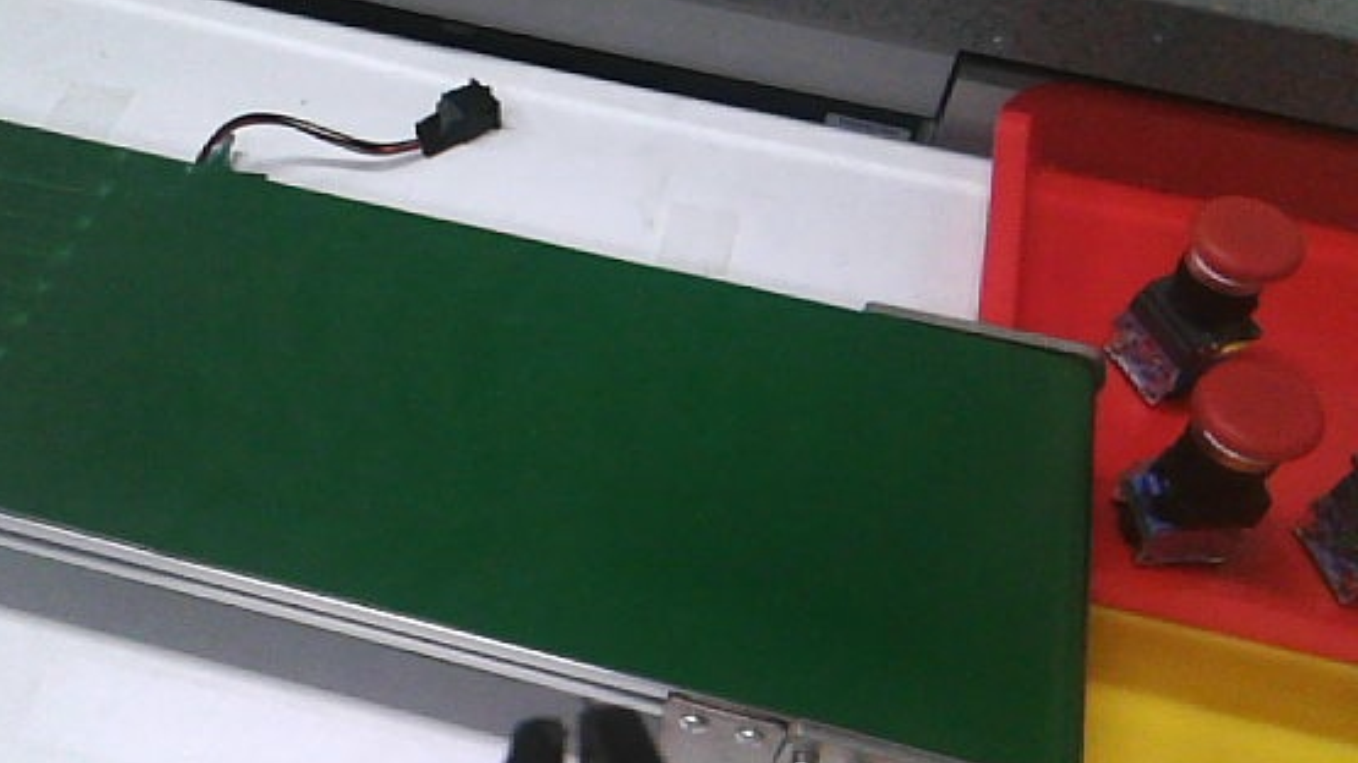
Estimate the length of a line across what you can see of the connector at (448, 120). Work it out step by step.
Actual size ≈ 3.9 cm
Endpoints: (417, 134), (496, 100)
Size in the image = √((496 − 417)² + (134 − 100)²) = 86 px
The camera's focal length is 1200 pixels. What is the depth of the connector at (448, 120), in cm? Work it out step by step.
Distance = focal length × actual size ÷ size in the image = 1200 × 3.9 ÷ 86 = 54.4 cm
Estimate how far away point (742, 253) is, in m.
0.512
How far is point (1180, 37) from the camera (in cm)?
46.7
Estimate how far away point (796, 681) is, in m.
0.329
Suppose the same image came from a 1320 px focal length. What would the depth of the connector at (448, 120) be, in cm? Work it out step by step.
Distance = focal length × actual size ÷ size in the image = 1320 × 3.9 ÷ 86 = 59.9 cm
